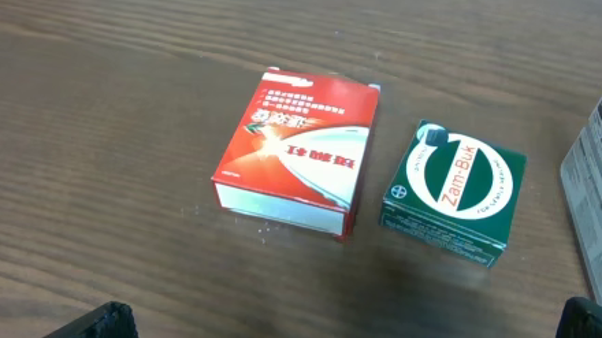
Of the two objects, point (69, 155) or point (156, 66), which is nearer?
point (69, 155)

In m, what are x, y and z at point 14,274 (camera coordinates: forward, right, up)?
(0.229, -0.140, -0.052)

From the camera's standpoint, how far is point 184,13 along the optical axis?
1.179 feet

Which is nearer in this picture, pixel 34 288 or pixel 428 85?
pixel 34 288

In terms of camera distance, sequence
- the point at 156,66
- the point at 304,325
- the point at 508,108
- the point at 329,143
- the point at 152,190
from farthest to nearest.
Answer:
1. the point at 156,66
2. the point at 508,108
3. the point at 152,190
4. the point at 329,143
5. the point at 304,325

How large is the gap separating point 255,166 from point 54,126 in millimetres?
145

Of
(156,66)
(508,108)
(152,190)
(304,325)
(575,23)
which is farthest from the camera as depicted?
(575,23)

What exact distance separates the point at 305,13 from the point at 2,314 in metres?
0.279

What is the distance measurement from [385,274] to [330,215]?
4.2 cm

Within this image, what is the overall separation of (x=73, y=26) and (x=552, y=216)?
36.0 cm

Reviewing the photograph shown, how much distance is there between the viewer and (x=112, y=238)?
23.9 cm

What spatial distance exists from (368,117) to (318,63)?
9.1 centimetres

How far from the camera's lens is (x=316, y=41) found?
1.101 ft

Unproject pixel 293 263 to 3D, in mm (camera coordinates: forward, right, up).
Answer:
(228, -3, -48)

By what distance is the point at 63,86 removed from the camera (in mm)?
309

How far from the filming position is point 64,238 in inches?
9.45

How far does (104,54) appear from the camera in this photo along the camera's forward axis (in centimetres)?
33.0

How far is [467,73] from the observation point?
1.028ft

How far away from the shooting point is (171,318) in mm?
213

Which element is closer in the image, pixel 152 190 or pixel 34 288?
pixel 34 288

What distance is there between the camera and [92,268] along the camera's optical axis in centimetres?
22.9

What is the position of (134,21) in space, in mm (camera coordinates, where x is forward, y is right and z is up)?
(353, -128, 114)

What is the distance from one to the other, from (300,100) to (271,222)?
0.231 ft
